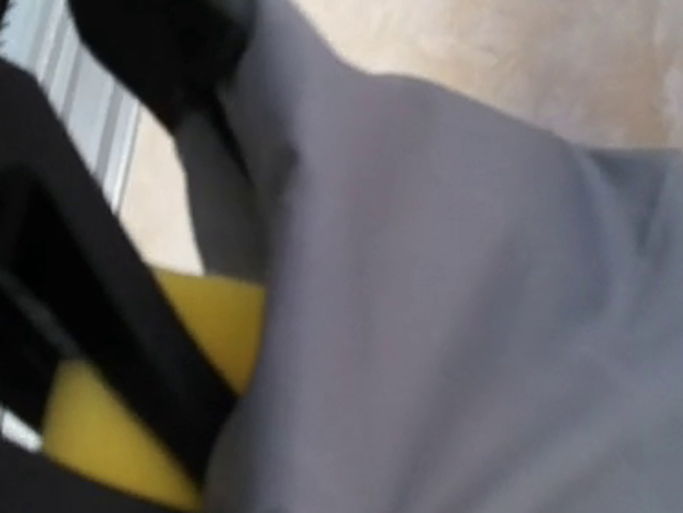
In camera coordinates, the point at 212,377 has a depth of 11.3 cm.
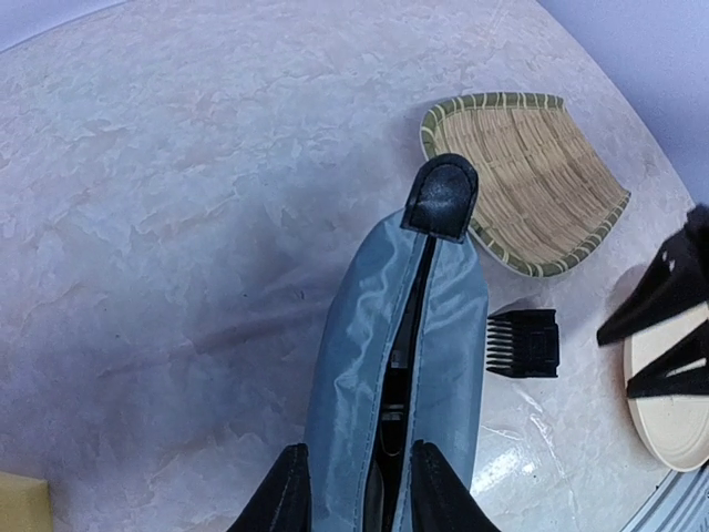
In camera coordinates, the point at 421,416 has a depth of 15.7 cm.
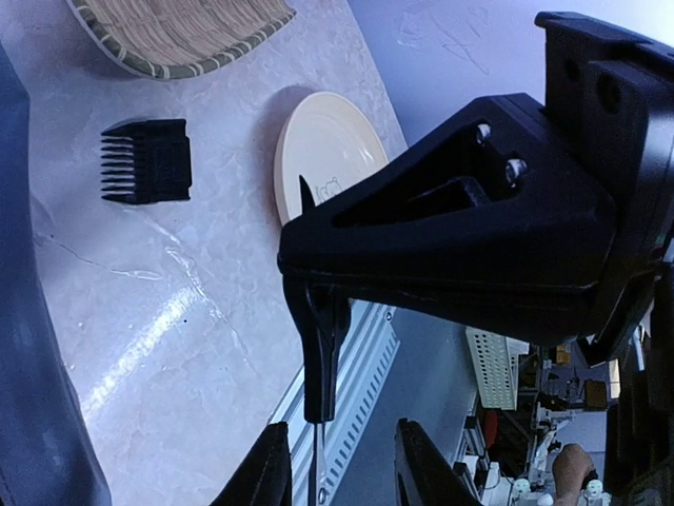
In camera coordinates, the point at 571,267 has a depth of 6.6 cm.
